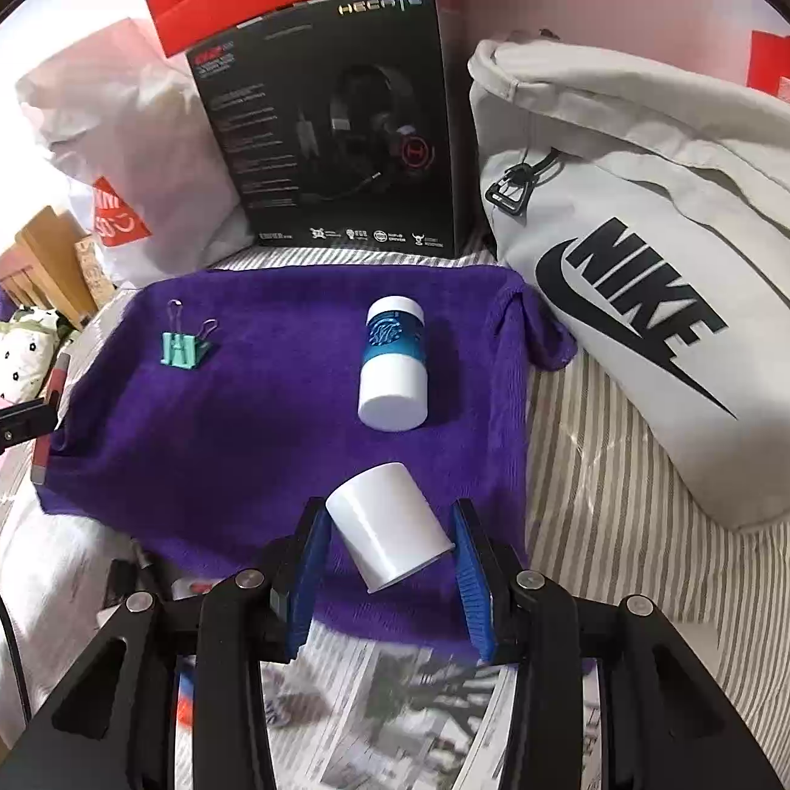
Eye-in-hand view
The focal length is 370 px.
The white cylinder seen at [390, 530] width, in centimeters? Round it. 3 cm.
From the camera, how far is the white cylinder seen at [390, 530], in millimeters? 101 mm.
